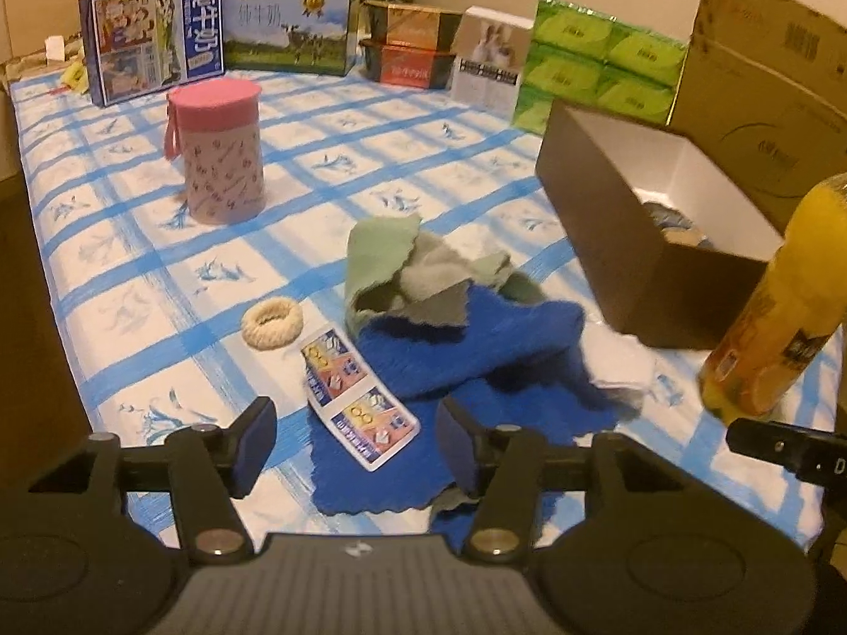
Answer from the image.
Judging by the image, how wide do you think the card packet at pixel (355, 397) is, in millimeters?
50 mm
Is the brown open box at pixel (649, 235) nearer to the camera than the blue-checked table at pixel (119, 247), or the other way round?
The brown open box
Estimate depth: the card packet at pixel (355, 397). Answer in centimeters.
31.4 cm
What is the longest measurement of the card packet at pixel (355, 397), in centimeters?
9.5 cm
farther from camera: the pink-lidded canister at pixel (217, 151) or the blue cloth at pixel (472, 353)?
The pink-lidded canister
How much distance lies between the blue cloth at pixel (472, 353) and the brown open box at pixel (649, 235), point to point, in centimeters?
18.6 cm
